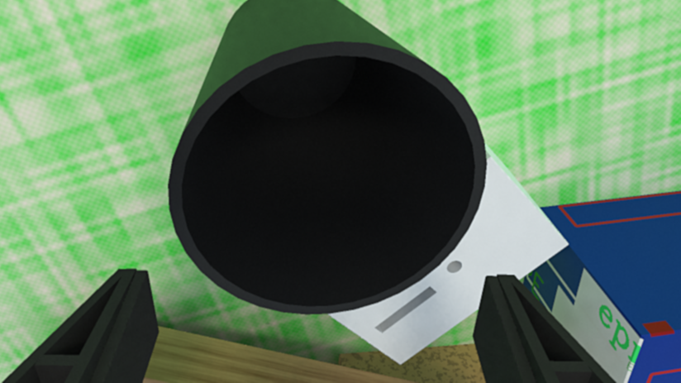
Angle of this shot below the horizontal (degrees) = 56
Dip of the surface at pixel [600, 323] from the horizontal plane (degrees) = 90
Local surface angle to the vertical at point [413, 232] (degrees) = 7
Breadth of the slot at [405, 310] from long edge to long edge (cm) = 0.5
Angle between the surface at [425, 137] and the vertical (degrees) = 7
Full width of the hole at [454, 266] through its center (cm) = 0.6
